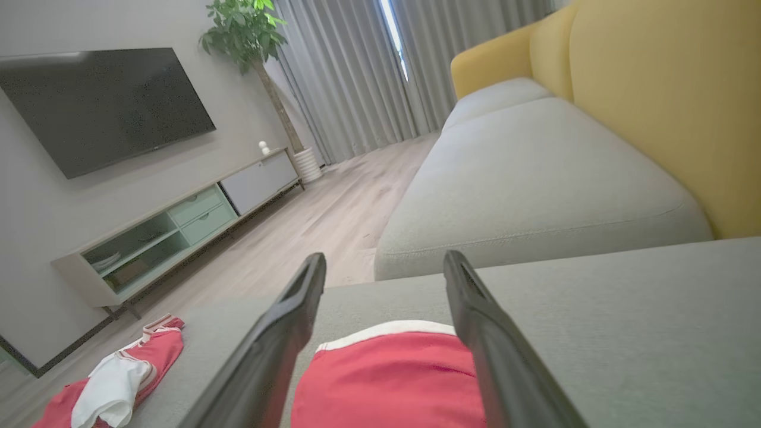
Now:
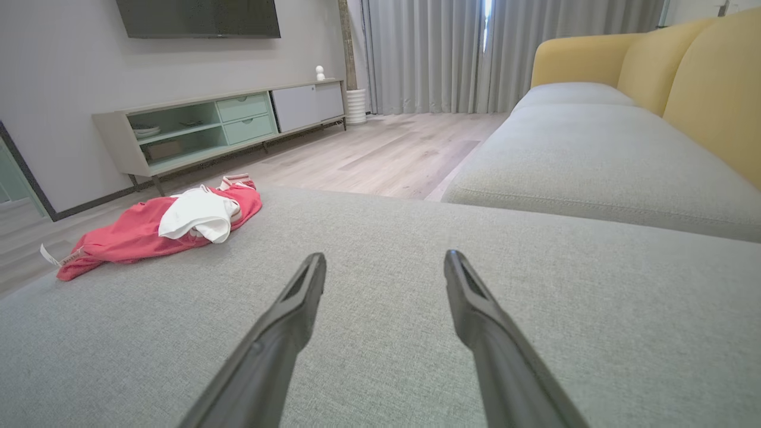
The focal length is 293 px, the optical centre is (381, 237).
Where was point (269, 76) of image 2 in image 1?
[216, 167]
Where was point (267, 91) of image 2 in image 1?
[216, 183]
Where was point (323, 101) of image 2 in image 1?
[273, 173]
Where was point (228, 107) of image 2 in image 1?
[181, 211]
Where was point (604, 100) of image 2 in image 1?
[518, 98]
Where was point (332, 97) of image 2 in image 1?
[281, 165]
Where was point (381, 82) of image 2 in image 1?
[326, 134]
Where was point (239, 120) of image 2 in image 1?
[196, 219]
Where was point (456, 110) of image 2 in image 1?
[402, 138]
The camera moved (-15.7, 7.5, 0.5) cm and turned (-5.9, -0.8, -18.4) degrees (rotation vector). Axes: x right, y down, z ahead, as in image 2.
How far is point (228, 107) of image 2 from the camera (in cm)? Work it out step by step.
Match in image 1: (181, 211)
Lens distortion: small
Corrected for the turn = (181, 211) rotated by (5.9, 0.8, 18.4) degrees = (205, 118)
Disparity in x = 205 - 228 = -23 px
Pixels from centre = 205 - 381 = -176 px
Depth = (focal length × move right - pixels from centre × move ahead) / disparity = (293 × (-15.7) - (-176) × 0.5) / (-23) = (-4600.1 - (-88)) / (-23) = -4512.1 / (-23) = 196.2 cm
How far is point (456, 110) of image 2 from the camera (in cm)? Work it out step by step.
Match in image 1: (402, 138)
Lens distortion: small
Corrected for the turn = (402, 138) rotated by (5.9, 0.8, 18.4) degrees = (443, 116)
Disparity in x = 443 - 456 = -13 px
Pixels from centre = 443 - 381 = 62 px
Depth = (focal length × move right - pixels from centre × move ahead) / disparity = (293 × (-15.7) - 62 × 0.5) / (-13) = (-4600.1 - 31) / (-13) = -4631.1 / (-13) = 356.2 cm
